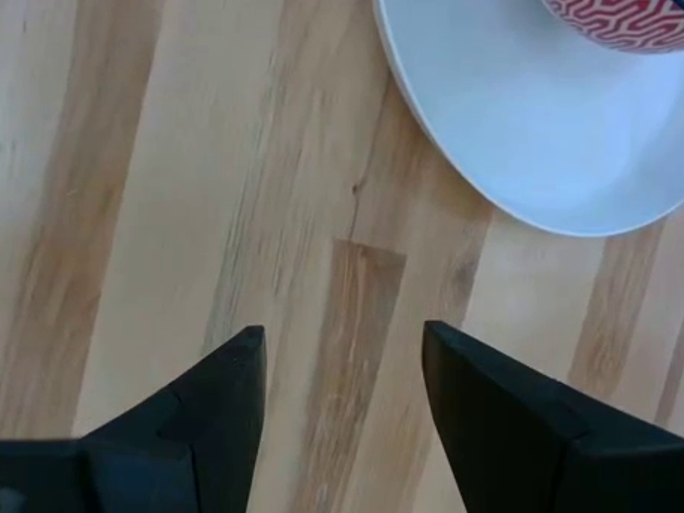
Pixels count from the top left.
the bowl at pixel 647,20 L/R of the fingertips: right
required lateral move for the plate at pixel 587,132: right
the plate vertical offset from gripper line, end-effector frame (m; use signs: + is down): -0.032
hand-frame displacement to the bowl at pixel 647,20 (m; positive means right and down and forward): [0.123, -0.079, 0.108]
